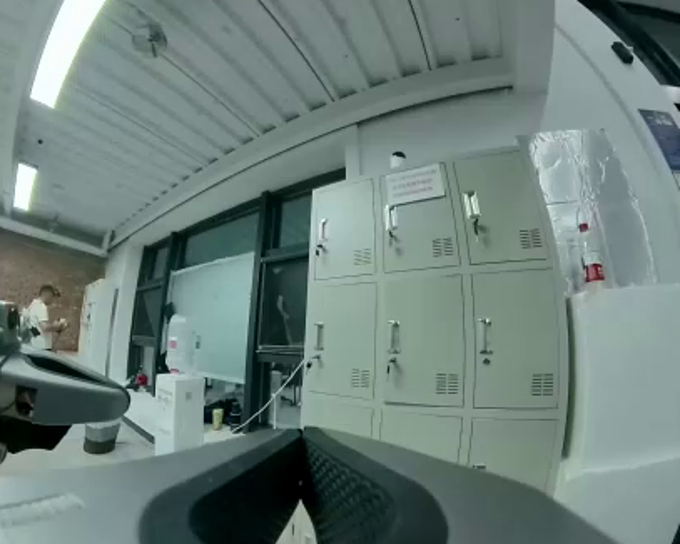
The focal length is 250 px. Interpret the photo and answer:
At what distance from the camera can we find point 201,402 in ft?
5.243

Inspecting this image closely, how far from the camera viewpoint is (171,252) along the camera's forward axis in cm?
296.8

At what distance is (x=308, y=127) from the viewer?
1.845 metres

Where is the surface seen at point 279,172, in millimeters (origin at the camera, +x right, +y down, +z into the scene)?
(-519, -902, 2172)

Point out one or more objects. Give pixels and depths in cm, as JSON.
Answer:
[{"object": "lockers", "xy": [433, 324], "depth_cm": 79.2}]

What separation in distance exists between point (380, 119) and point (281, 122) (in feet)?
2.674

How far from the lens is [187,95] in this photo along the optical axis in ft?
5.017

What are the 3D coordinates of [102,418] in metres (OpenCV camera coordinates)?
(-0.178, 0.108, 0.121)

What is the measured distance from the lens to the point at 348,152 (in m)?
1.716

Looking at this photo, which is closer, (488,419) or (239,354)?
(488,419)

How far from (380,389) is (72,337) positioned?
5003mm

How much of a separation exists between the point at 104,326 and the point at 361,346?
3.932 meters

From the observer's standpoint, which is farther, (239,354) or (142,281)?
(142,281)

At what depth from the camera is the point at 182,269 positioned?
2.839m

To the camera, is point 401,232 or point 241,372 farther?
point 241,372

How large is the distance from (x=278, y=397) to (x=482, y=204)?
1.951m

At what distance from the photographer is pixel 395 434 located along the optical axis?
2.378ft

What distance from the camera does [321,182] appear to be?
2219 mm
